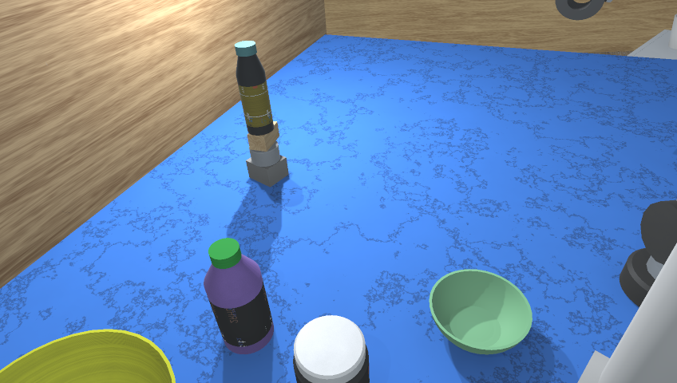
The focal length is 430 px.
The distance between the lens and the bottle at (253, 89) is 64.2 cm.
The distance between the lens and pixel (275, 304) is 53.6 cm.
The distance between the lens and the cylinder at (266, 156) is 70.6 cm.
